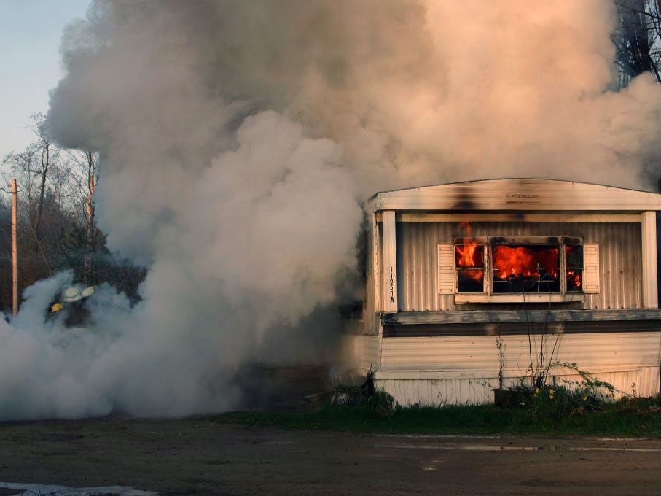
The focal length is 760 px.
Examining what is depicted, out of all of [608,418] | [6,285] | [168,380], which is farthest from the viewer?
[6,285]

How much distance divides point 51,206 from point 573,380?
1467 inches

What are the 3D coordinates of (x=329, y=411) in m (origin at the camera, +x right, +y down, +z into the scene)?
(-0.02, 2.70, 12.64)

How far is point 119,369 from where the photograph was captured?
13.8 m

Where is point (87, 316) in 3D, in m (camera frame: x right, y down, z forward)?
(-5.90, 1.67, 18.57)

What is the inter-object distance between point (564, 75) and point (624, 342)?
19.1ft

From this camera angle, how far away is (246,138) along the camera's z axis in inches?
566

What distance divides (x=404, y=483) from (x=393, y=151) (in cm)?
996

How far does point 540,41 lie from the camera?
16001 mm

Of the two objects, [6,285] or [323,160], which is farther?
[6,285]

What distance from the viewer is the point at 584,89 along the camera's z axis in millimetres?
15928

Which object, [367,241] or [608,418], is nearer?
[608,418]

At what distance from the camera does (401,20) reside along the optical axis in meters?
16.1

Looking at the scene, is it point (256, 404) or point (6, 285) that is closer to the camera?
point (256, 404)

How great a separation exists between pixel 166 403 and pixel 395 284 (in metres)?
4.56

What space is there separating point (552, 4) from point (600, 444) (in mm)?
9780

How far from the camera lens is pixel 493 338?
518 inches

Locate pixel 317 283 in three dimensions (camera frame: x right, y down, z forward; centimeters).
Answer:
(-24, 65, 1398)

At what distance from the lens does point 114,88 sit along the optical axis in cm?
1478

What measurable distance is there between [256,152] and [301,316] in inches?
126

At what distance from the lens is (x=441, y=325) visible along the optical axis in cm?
1304

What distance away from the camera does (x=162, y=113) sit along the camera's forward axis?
14.9 metres

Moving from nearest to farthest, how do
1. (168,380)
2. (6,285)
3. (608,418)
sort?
(608,418) < (168,380) < (6,285)
